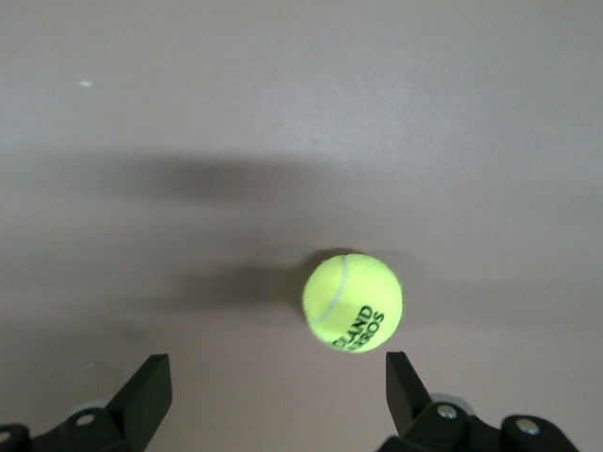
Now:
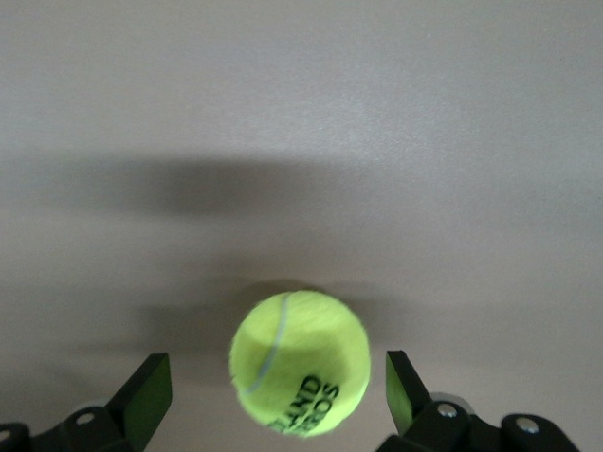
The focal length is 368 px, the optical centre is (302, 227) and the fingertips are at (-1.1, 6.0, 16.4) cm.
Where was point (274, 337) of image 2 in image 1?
[339, 282]
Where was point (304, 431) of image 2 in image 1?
[359, 346]
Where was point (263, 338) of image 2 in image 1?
[331, 283]
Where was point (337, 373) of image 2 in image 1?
[382, 306]
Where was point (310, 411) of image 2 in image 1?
[364, 330]
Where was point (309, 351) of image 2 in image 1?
[364, 291]
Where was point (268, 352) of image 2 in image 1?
[336, 292]
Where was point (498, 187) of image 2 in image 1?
[499, 180]
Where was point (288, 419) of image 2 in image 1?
[349, 336]
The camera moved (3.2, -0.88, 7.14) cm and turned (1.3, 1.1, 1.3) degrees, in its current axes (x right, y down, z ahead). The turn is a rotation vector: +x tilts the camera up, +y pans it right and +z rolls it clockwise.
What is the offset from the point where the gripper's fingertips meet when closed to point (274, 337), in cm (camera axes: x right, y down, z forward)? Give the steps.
Match in image 1: (339, 282)
Lens distortion: small
With the camera's turn undone = (339, 282) rotated by (-1.3, -1.1, -1.3) degrees = (333, 290)
Shift in x = 333 − 274 = 59 px
Pixels from centre = 333 − 302 = 31 px
Depth = (focal length × move right − pixels from centre × move ahead) ÷ shift = (368 × 3.2 − 31 × 7.14) ÷ 59 = (1177.6 − 221.34) ÷ 59 = 956.26 ÷ 59 = 16.2 cm
Right of the camera = (x − centre x) × depth ÷ focal length = (274 − 302) × 16.2 ÷ 368 = -1.2 cm
Down from the camera = (y − centre y) × depth ÷ focal length = (337 − 227) × 16.2 ÷ 368 = 4.8 cm
From the fingertips = (right, down, depth) − fingertips = (-1.2, 4.8, 16.2) − (-1.1, 6.0, 16.4) = (-0.1, -1.2, -0.2) cm
Between the fingers? maybe
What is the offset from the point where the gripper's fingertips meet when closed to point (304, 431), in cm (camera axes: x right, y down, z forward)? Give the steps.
Match in image 1: (359, 346)
Lens distortion: small
With the camera's turn undone = (359, 346) rotated by (-1.3, -1.1, -1.3) degrees = (355, 354)
Shift in y = 354 − 431 = -77 px
Pixels from centre = 354 − 227 = 127 px
Depth = (focal length × move down − pixels from centre × move ahead) ÷ shift = (368 × (-0.88) − 127 × 7.14) ÷ (-77) = (-323.84 − 906.78) ÷ (-77) = -1230.62 ÷ (-77) = 16.0 cm
Right of the camera = (x − centre x) × depth ÷ focal length = (304 − 302) × 16.0 ÷ 368 = 0.1 cm
Down from the camera = (y − centre y) × depth ÷ focal length = (431 − 227) × 16.0 ÷ 368 = 8.9 cm
From the fingertips = (right, down, depth) − fingertips = (0.1, 8.9, 16.0) − (-1.1, 6.0, 16.4) = (1.2, 2.9, -0.4) cm
Between the fingers? no
